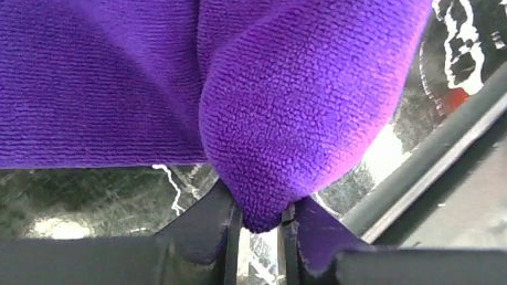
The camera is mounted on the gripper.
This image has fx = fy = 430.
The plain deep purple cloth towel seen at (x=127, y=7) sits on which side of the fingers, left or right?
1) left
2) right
1
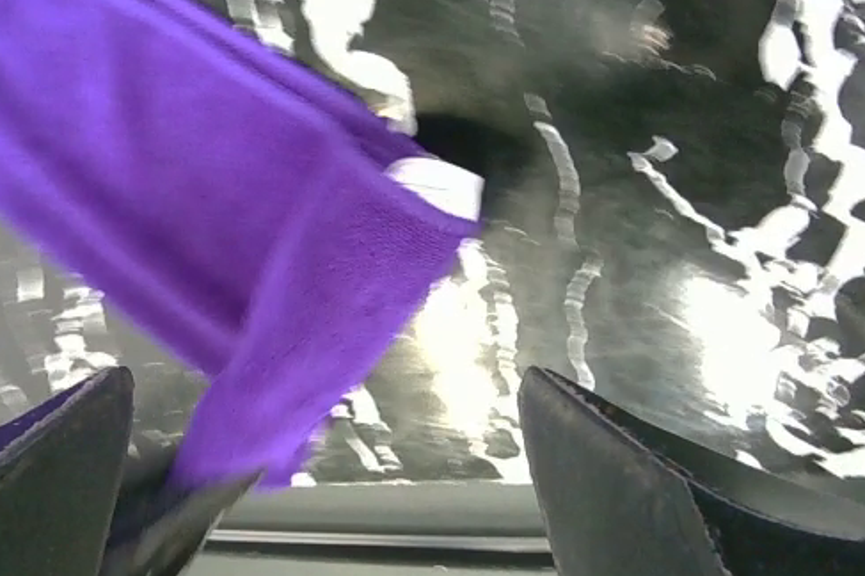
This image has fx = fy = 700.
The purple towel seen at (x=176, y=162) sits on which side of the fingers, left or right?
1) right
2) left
2
